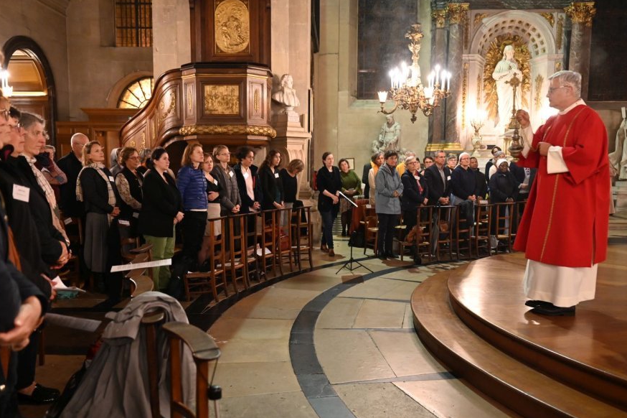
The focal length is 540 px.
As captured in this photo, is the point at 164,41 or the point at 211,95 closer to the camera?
the point at 211,95

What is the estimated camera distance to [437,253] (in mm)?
8439

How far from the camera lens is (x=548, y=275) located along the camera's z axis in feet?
12.8

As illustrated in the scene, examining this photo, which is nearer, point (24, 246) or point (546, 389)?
point (24, 246)

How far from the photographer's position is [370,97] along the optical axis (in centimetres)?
1624

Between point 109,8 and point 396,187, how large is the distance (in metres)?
11.8

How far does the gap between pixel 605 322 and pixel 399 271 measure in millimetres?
3705

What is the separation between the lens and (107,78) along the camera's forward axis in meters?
15.4

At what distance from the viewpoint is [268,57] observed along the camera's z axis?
934cm

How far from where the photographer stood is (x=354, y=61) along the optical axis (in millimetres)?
16231

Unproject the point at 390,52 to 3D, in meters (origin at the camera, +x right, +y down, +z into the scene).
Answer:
(2.27, -4.59, 16.14)

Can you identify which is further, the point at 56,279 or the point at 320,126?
the point at 320,126

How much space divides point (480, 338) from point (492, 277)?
60.9 inches

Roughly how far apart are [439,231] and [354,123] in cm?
823

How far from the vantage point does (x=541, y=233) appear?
3848 millimetres

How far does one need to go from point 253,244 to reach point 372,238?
3077 millimetres

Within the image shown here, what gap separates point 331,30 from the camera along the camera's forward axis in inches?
630

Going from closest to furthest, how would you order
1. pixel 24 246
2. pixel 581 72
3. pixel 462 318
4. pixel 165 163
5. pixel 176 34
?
pixel 24 246 < pixel 462 318 < pixel 165 163 < pixel 176 34 < pixel 581 72

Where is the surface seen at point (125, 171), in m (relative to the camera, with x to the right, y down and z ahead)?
(-2.04, -0.40, 5.91)

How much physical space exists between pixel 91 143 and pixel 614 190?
14177 mm

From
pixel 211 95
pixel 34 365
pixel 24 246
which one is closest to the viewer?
pixel 24 246

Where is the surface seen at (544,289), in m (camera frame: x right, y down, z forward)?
(1.69, 0.59, 3.93)

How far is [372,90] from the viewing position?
16.2 m
